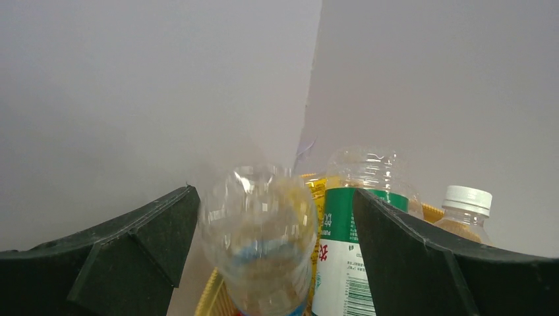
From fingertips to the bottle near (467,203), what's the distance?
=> roughly 0.149 m
